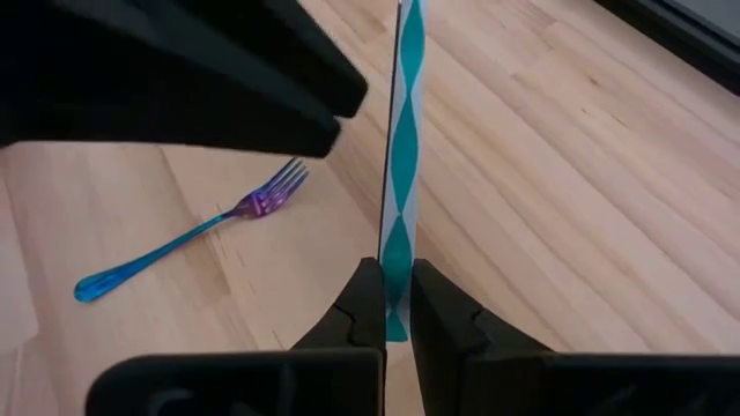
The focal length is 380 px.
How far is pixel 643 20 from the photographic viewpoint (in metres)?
0.322

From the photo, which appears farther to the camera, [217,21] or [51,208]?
[51,208]

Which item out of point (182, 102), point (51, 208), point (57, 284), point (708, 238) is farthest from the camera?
point (51, 208)

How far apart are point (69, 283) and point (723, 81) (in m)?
0.543

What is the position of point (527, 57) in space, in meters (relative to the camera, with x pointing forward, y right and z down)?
(0.328, 0.142, -0.136)

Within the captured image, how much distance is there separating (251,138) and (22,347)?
1.059 feet

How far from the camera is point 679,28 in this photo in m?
0.304

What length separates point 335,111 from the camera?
4.09 inches

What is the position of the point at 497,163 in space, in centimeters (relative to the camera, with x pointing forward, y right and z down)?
(29.2, 10.2, -3.8)

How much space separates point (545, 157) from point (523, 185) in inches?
1.19

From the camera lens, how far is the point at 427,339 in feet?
0.273

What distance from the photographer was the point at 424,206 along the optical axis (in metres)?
0.286

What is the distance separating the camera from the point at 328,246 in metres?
0.282

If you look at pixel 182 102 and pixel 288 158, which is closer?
pixel 182 102

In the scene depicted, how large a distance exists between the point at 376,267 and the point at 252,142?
0.045 m

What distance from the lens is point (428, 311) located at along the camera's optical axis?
0.263ft

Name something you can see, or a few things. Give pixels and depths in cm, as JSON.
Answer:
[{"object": "teal-and-white patterned handle", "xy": [404, 138], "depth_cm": 9.8}]

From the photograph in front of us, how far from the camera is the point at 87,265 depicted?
0.989 feet
